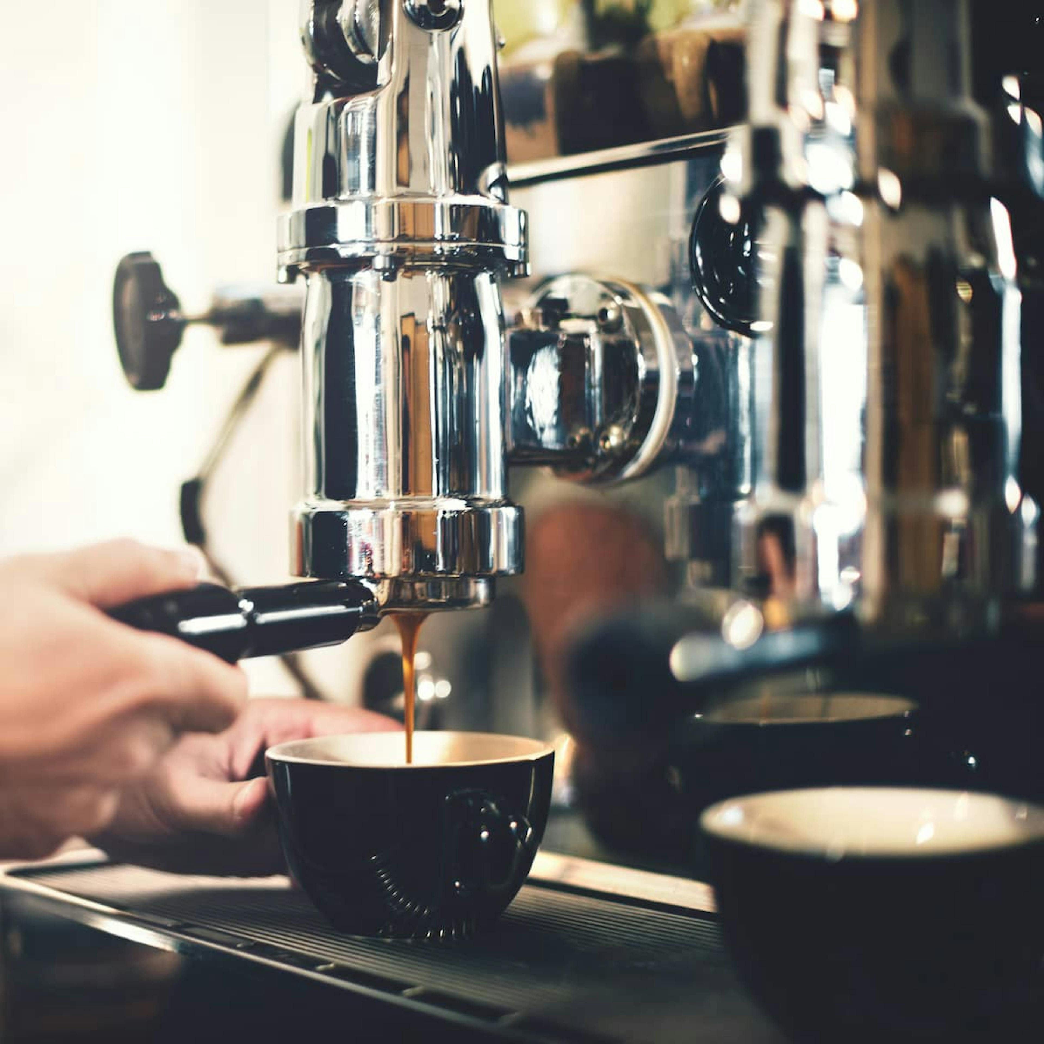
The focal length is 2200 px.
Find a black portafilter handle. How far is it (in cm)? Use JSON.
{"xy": [257, 616], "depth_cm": 64.8}
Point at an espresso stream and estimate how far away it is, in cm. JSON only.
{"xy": [407, 667], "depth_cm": 73.5}
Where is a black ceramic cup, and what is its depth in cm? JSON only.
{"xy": [411, 826], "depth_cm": 67.2}
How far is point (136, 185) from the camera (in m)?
1.01
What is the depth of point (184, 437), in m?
1.01
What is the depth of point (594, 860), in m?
0.82
